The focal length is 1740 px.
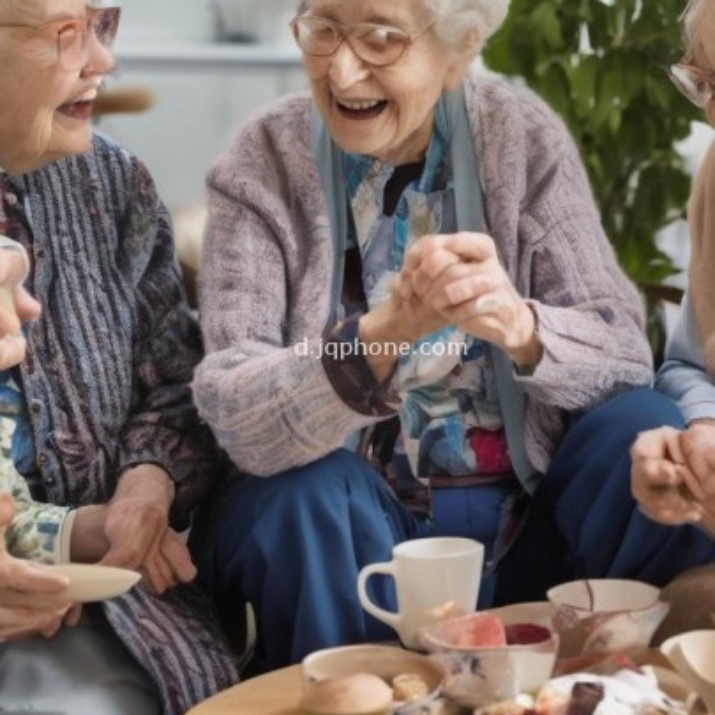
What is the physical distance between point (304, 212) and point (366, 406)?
13.1 inches

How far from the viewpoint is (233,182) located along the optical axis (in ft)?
6.82

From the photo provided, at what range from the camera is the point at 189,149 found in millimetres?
6515

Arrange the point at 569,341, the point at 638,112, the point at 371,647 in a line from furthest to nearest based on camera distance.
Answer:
the point at 638,112
the point at 569,341
the point at 371,647

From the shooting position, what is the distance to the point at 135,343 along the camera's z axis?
81.0 inches

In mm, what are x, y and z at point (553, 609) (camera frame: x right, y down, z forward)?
(189, 243, 1677)

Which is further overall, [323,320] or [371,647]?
[323,320]

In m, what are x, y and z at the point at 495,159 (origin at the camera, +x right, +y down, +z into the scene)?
(0.17, -0.24, 2.09)

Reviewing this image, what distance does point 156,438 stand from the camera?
2000 millimetres

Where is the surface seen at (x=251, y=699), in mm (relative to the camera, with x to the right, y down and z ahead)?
(-99, 321, 1633)

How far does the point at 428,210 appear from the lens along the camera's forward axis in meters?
2.12

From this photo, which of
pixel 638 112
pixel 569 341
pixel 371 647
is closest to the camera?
pixel 371 647

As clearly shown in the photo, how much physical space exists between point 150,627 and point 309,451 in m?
0.25

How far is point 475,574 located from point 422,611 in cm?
6

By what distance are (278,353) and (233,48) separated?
4.44m

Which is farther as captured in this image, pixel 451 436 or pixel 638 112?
pixel 638 112

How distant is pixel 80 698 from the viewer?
1.75 m

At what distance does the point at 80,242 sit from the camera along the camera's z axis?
2.01 metres

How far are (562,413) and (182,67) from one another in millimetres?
4506

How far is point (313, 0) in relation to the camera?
2021 millimetres

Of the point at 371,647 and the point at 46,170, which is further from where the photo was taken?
the point at 46,170

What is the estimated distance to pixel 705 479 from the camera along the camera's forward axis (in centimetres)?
176

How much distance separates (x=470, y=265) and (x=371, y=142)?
0.29 metres
